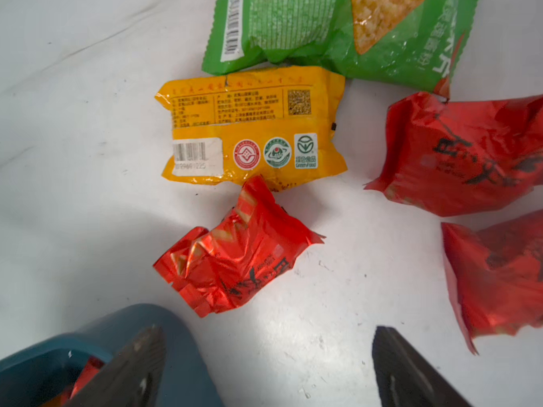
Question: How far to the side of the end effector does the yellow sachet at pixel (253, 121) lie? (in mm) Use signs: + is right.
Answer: -11

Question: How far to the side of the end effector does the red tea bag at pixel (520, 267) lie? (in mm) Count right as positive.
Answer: 96

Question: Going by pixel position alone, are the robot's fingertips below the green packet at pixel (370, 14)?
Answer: yes

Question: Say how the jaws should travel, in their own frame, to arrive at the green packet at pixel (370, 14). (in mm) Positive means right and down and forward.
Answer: (45, -100, 85)

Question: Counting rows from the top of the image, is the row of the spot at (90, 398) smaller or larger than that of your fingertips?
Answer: larger

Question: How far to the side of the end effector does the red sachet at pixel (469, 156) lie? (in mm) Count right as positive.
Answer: 79

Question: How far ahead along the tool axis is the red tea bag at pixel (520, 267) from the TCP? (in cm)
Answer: 1.9

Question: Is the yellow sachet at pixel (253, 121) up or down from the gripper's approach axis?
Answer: up

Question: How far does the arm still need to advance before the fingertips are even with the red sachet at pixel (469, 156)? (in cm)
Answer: 4.1

